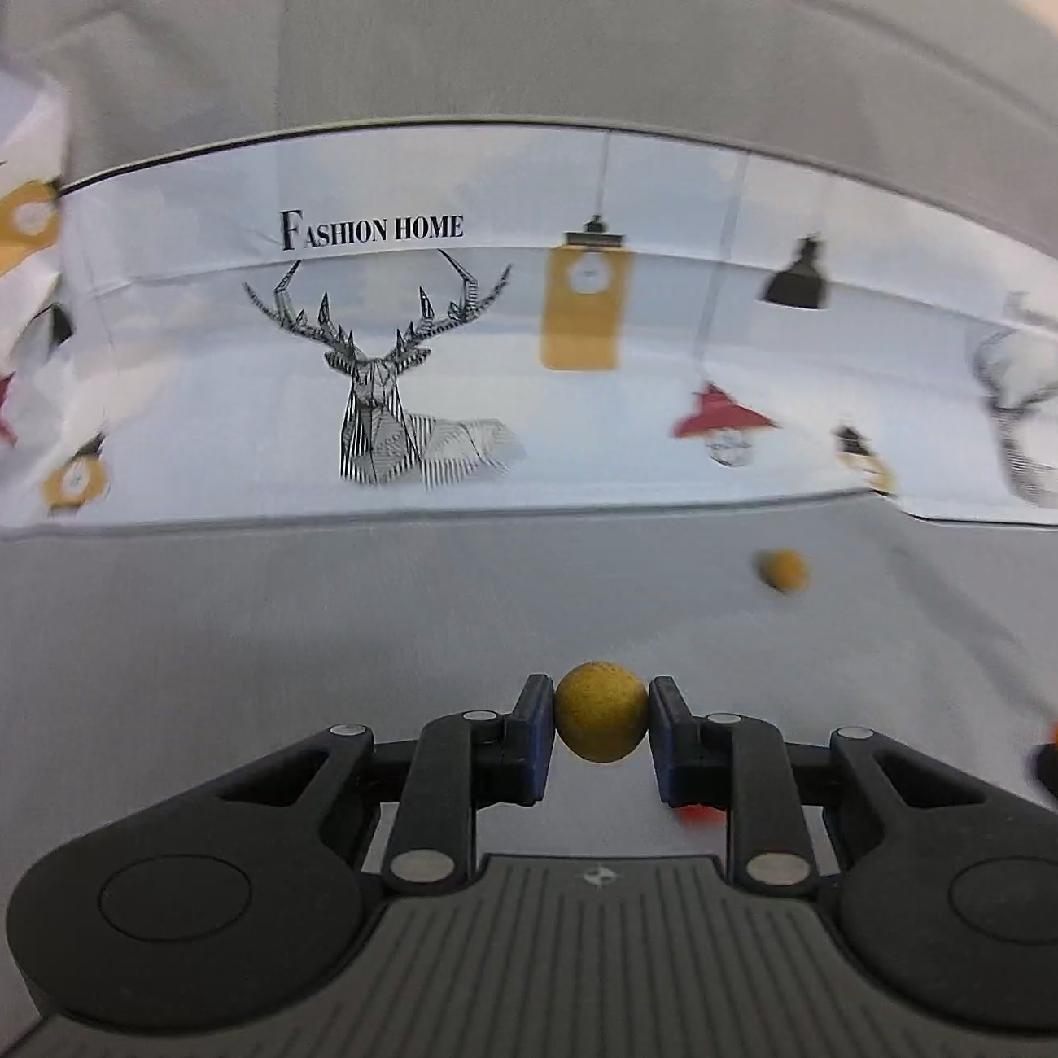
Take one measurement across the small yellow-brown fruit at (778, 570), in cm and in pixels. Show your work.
True size: about 3.3 cm
Edges: (758, 570), (808, 570)
Size in pixels = 808 - 758 = 50 px
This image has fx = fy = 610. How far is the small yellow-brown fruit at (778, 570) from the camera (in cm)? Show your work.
Distance from the camera = focal length * true size / size in pixels = 610 * 3.3 / 50 = 40.3 cm
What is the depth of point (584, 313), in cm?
42.1
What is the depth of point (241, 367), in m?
0.372
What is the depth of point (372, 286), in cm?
37.2
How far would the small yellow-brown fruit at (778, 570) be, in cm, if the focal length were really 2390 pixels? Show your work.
Distance from the camera = focal length * true size / size in pixels = 2390 * 3.3 / 50 = 157.7 cm
